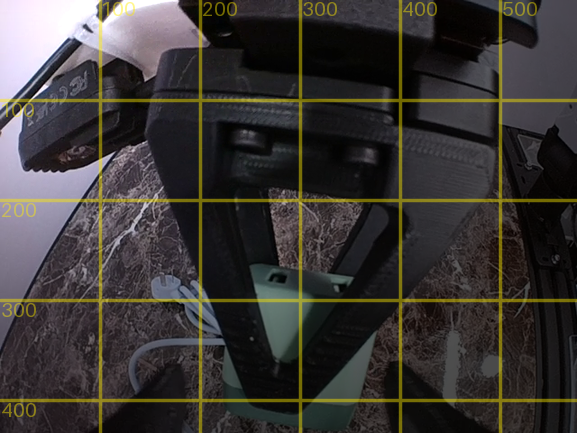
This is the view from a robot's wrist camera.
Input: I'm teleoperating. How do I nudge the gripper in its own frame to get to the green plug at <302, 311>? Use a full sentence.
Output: Measured from the fingertips in the gripper frame, the green plug at <302, 311> lies 0.1 in to the right, 1.3 in up and 0.1 in back.
